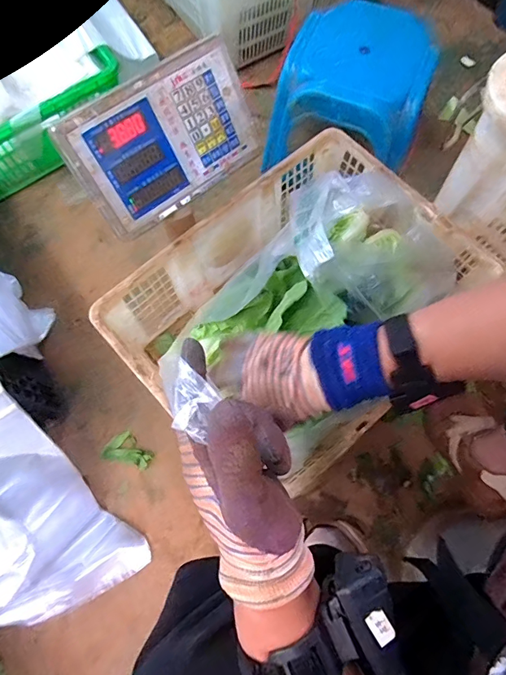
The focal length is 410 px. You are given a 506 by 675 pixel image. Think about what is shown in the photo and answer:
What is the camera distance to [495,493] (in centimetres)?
60.2

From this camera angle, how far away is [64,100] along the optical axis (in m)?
0.81

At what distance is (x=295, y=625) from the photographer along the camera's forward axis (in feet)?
0.80

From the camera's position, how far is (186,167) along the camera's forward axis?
53.6cm

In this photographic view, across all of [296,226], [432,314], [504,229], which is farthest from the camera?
[504,229]

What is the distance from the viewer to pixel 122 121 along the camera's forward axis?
0.48 metres

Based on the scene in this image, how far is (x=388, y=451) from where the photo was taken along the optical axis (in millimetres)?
737

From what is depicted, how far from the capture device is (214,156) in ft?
1.81

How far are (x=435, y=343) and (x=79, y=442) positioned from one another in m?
0.62

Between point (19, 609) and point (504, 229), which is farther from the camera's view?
point (504, 229)

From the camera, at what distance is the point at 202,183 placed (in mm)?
557

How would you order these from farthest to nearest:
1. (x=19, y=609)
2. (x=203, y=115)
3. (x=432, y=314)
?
(x=19, y=609) → (x=203, y=115) → (x=432, y=314)

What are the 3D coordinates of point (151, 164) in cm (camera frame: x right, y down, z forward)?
(-12.6, -21.4, 51.2)

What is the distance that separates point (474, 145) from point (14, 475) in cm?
81.8

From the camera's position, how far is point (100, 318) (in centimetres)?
54.0

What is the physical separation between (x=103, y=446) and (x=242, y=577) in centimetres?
55.5

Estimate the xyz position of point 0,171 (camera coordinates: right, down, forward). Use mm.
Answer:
(-514, -337, 840)

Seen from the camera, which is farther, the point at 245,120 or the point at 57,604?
the point at 57,604

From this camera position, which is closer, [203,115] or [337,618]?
[337,618]

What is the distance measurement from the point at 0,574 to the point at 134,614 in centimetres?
22.0

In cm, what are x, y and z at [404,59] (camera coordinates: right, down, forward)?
(25.2, -46.1, 68.6)

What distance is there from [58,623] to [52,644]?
1.30 inches

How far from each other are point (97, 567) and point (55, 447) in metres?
0.20
